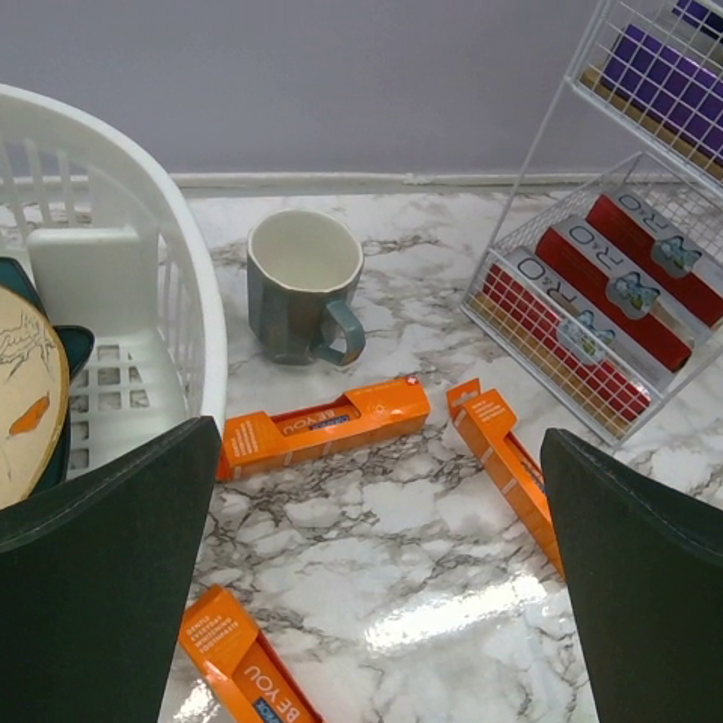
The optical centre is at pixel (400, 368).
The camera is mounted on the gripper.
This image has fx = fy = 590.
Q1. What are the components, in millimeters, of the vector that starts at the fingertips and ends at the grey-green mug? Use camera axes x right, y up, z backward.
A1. (-67, 104, -297)

